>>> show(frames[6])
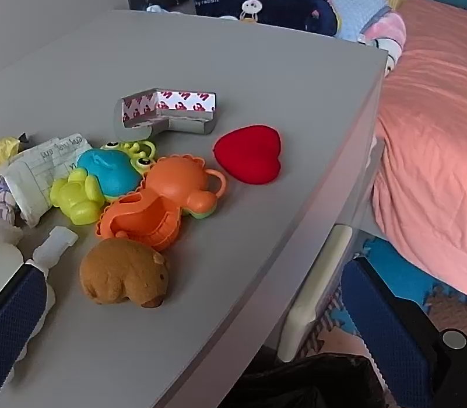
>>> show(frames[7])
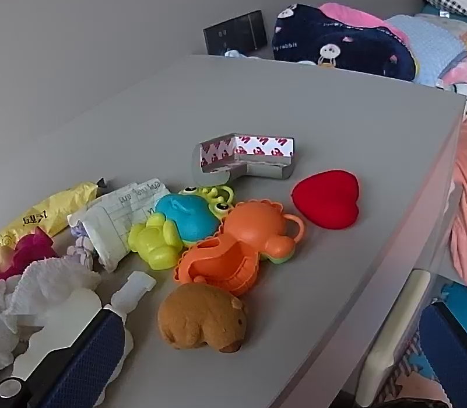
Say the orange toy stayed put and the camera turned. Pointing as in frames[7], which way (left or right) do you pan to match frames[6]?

Right.

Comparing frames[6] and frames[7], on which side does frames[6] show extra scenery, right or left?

Right.

